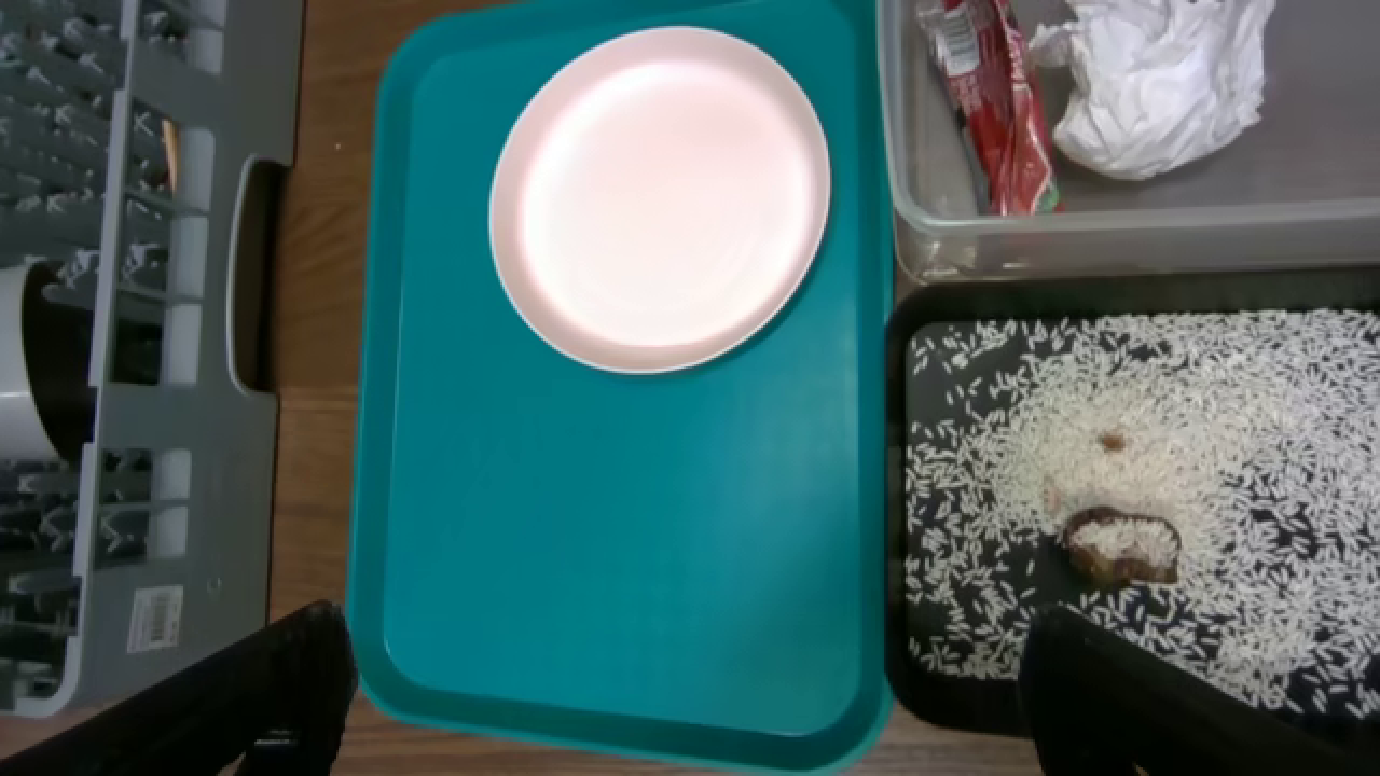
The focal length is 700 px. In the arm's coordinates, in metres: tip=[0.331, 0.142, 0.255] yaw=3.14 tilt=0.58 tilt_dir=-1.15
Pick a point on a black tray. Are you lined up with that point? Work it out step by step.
Black tray: at (971, 703)
Going straight down, the gripper lands at: (823, 506)
Offset right in the image ≈ 0.066 m
Offset up in the image ≈ -0.086 m
Image right, in the arm's axes = (cos(yaw), sin(yaw)) = (cos(3.14), sin(3.14)) = (-1.000, 0.002)
Image up, in the arm's axes = (-sin(yaw), cos(yaw)) = (-0.002, -1.000)
Move = offset right × image right + offset up × image up = 0.066 × (-1.000, 0.002) + (-0.086) × (-0.002, -1.000) = (-0.066, 0.086) m
Goal = tip + move = (0.331, 0.142) + (-0.066, 0.086) = (0.265, 0.228) m
Length of the move = √((-0.066)² + 0.086²) = 0.108 m
Lined up (within 0.02 m)? 0.108 ≥ 0.02, so no
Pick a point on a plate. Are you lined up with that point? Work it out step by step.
Plate: at (658, 201)
Going straight down, the gripper lands at: (823, 506)
Offset right in the image ≈ -0.086 m
Offset up in the image ≈ 0.162 m
Image right, in the arm's axes = (cos(yaw), sin(yaw)) = (cos(3.14), sin(3.14)) = (-1.000, 0.002)
Image up, in the arm's axes = (-sin(yaw), cos(yaw)) = (-0.002, -1.000)
Move = offset right × image right + offset up × image up = -0.086 × (-1.000, 0.002) + 0.162 × (-0.002, -1.000) = (0.086, -0.162) m
Goal = tip + move = (0.331, 0.142) + (0.086, -0.162) = (0.417, -0.020) m
Length of the move = √(0.086² + (-0.162)²) = 0.183 m
Lined up (within 0.02 m)? 0.183 ≥ 0.02, so no
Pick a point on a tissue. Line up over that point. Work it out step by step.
Tissue: at (1161, 57)
Going straight down, the gripper lands at: (823, 506)
Offset right in the image ≈ 0.138 m
Offset up in the image ≈ 0.182 m
Image right, in the arm's axes = (cos(yaw), sin(yaw)) = (cos(3.14), sin(3.14)) = (-1.000, 0.002)
Image up, in the arm's axes = (-sin(yaw), cos(yaw)) = (-0.002, -1.000)
Move = offset right × image right + offset up × image up = 0.138 × (-1.000, 0.002) + 0.182 × (-0.002, -1.000) = (-0.138, -0.182) m
Goal = tip + move = (0.331, 0.142) + (-0.138, -0.182) = (0.193, -0.040) m
Length of the move = √((-0.138)² + (-0.182)²) = 0.228 m
Lined up already (within 0.02 m)? 0.228 ≥ 0.02, so no
